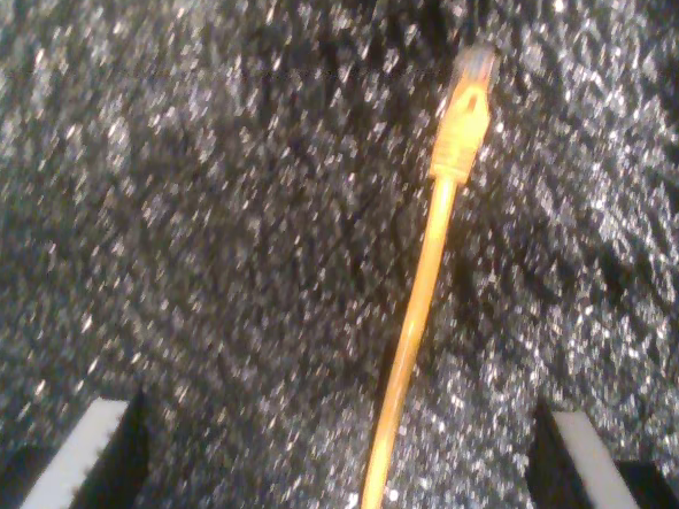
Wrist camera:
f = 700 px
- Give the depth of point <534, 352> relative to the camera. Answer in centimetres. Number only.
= 21.4
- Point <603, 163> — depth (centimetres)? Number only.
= 20.5
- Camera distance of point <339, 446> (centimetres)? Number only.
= 22.0
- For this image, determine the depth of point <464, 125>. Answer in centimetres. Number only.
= 19.2
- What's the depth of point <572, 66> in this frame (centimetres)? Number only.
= 20.1
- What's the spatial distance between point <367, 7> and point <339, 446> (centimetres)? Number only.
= 13.2
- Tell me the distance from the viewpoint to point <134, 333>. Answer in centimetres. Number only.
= 21.5
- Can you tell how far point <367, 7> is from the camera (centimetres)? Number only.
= 20.0
